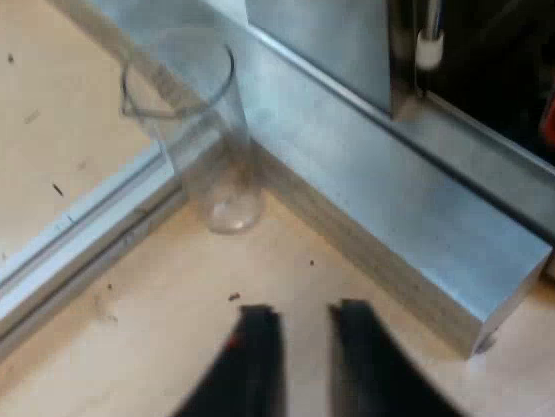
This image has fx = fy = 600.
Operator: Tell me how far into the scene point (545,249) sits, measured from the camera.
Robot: 27.8 cm.
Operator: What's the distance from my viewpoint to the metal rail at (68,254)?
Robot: 34.2 cm.
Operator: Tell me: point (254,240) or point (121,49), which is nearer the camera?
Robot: Point (254,240).
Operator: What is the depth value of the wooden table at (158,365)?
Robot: 33.2 cm.
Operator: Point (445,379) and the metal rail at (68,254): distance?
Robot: 21.4 cm.
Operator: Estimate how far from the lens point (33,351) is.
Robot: 34.7 cm.
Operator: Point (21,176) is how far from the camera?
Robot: 41.1 cm.
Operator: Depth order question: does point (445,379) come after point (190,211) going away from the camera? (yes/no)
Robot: No.
